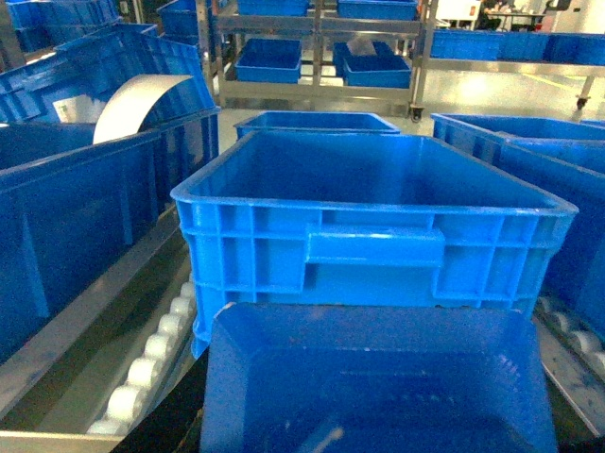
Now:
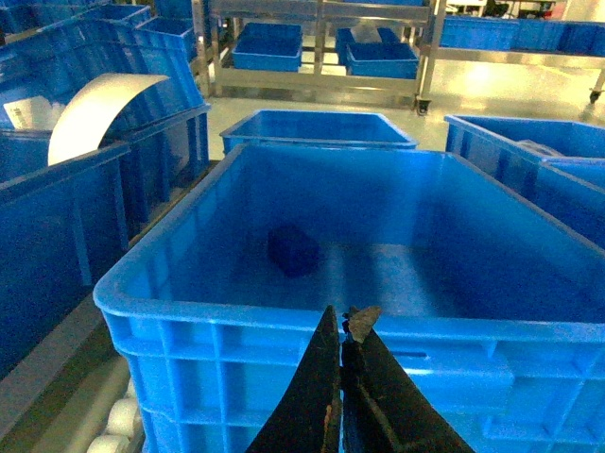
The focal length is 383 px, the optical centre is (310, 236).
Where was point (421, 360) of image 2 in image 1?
[384, 231]
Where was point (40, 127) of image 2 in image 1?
[83, 121]
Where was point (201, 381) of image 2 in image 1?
[240, 257]
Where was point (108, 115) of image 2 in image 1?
[145, 106]
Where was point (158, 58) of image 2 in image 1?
[178, 65]
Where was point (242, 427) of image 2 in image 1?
[267, 294]
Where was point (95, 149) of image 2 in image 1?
[136, 133]
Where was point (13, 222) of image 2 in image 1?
[83, 179]
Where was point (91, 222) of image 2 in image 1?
[131, 192]
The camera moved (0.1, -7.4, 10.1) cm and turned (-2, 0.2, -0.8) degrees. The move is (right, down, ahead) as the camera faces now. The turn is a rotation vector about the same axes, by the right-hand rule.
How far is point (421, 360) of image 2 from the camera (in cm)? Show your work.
Same point in image 1: (384, 231)
Lens distortion: small
Without the rotation = (384, 231) rotated by (2, -0.2, 0.8) degrees = (383, 219)
Disparity in y = 219 - 360 = -141 px
Pixels from centre = 219 - 236 = -17 px
Depth = (focal length · move down - pixels from centre · move ahead) / disparity = (383 · (-7.4) - (-17) · 10.1) / (-141) = (-2834.2 - (-171.7)) / (-141) = -2662.5 / (-141) = 18.9 cm
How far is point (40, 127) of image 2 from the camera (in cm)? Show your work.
Same point in image 1: (83, 121)
Lens distortion: small
Without the rotation = (83, 121) rotated by (2, -0.2, 0.8) degrees = (80, 103)
Disparity in x = 80 - 40 = 40 px
Pixels from centre = 80 - 310 = -230 px
Depth = (focal length · move right - pixels from centre · move ahead) / disparity = (383 · 0.1 - (-230) · 10.1) / 40 = (38.3 - (-2323)) / 40 = 2361.3 / 40 = 59.0 cm
